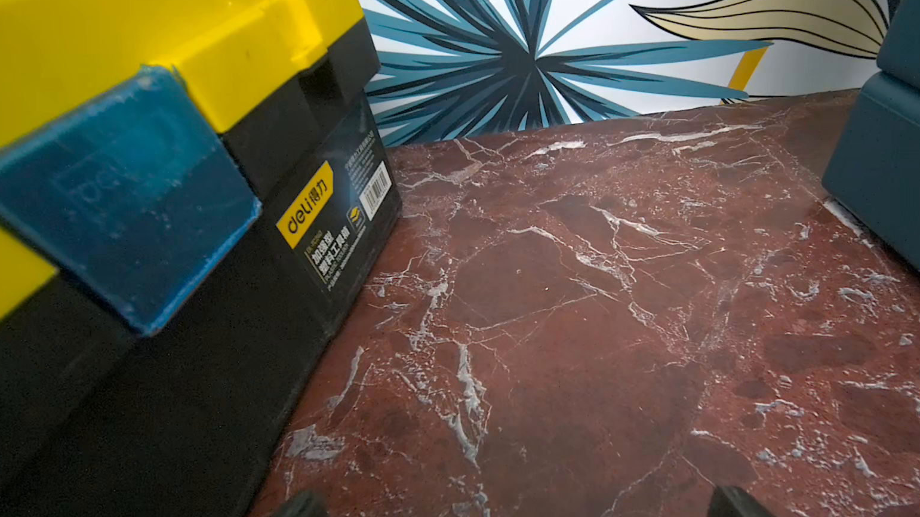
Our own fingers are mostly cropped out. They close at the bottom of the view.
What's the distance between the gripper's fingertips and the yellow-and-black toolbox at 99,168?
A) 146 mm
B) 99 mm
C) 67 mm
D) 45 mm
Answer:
A) 146 mm
